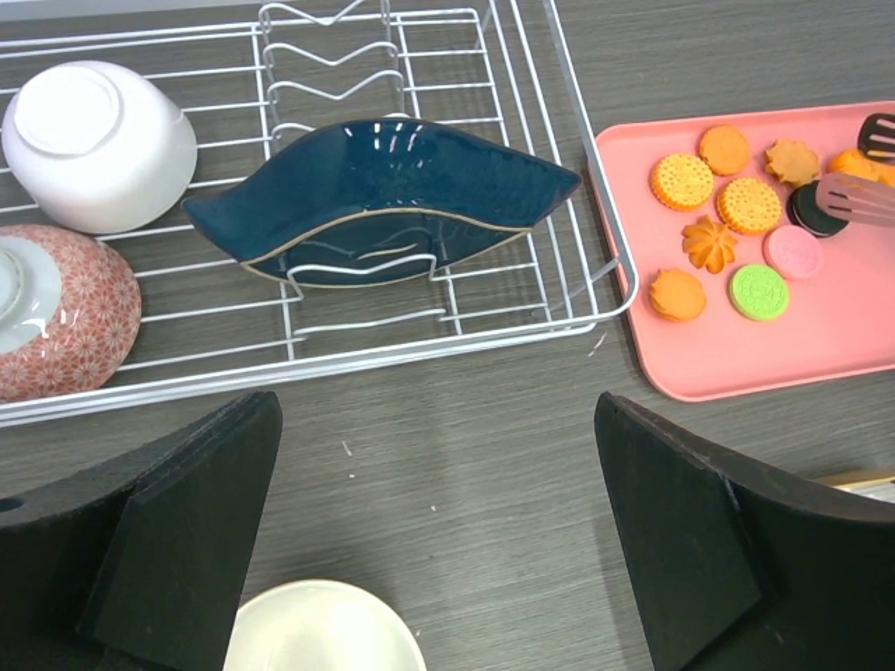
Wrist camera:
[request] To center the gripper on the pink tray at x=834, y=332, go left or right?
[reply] right
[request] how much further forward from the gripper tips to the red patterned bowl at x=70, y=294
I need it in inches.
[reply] 5 in
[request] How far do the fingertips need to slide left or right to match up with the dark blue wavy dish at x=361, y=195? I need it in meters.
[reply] left: 0.04 m
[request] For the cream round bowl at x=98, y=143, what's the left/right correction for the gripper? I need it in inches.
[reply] left: 8 in
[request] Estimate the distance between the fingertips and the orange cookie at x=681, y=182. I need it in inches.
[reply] 14 in
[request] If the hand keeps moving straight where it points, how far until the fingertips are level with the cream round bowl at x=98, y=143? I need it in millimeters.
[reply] 204 mm
